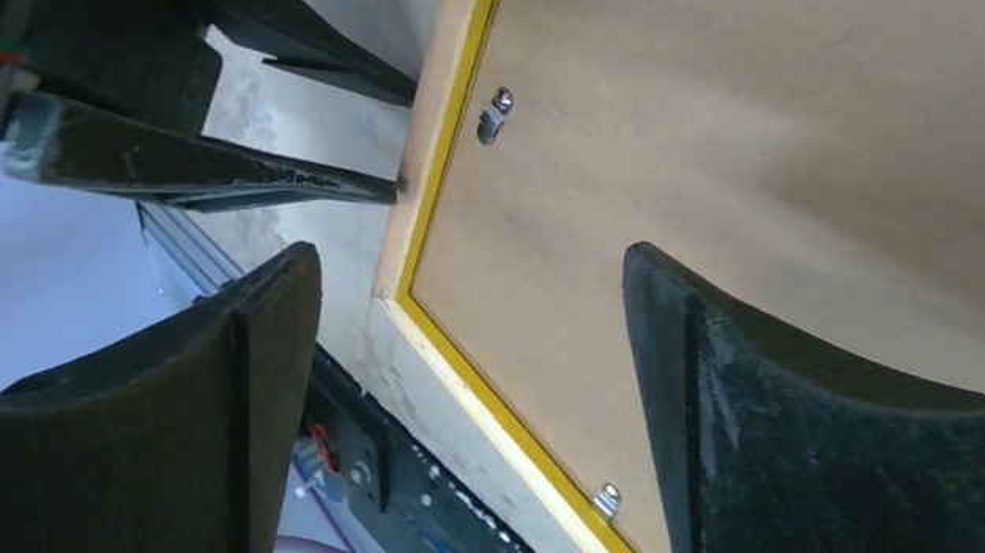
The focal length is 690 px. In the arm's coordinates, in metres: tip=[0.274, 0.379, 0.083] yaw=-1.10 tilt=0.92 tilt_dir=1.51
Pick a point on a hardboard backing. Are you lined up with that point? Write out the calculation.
Hardboard backing: pixel (812, 41)
Spot straight below the gripper: (642, 174)
Gap right in the picture ≈ 0.037 m
Gap up in the picture ≈ 0.044 m
Picture right, in the arm's axes = (cos(yaw), sin(yaw)) = (cos(-1.10), sin(-1.10)) = (0.454, -0.891)
Picture up, in the arm's axes = (-sin(yaw), cos(yaw)) = (0.891, 0.454)
Move = gap right · picture right + gap up · picture up = 0.037 · (0.454, -0.891) + 0.044 · (0.891, 0.454) = (0.056, -0.013) m
New position = tip + move = (0.274, 0.379) + (0.056, -0.013) = (0.330, 0.366) m
Distance to move = √(0.056² + (-0.013)²) = 0.057 m
Lined up (within 0.02 m)? 0.057 ≥ 0.02, so no
